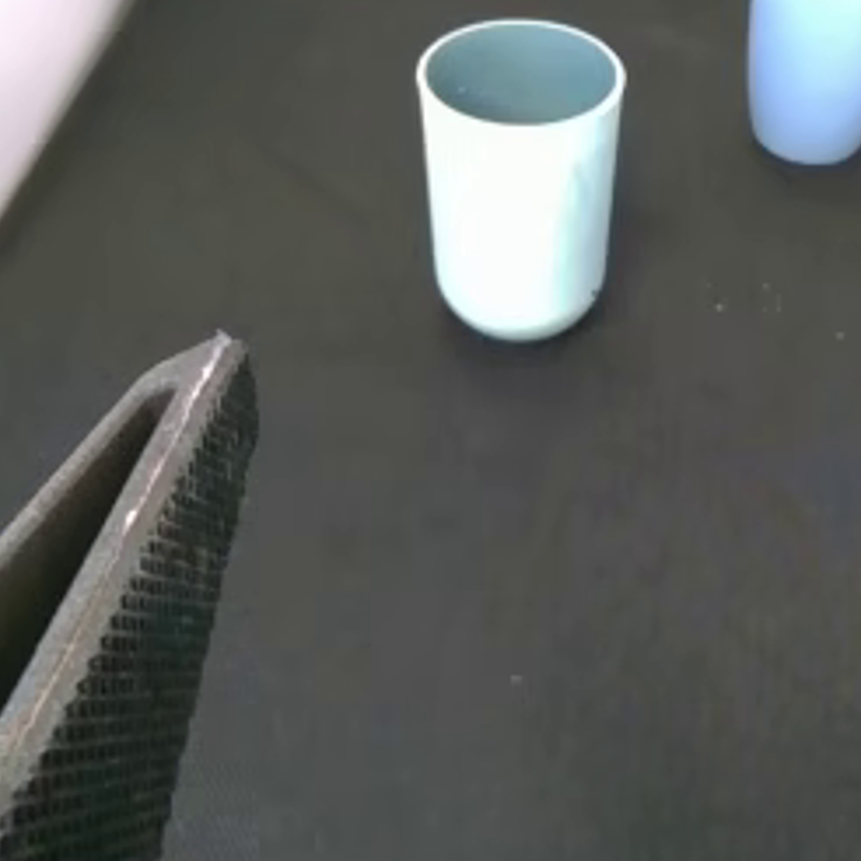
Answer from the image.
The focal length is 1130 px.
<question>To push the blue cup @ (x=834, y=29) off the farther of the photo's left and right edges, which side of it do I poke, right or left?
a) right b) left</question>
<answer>a</answer>
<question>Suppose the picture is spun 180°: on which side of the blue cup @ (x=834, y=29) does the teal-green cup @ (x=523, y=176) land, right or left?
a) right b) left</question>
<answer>a</answer>
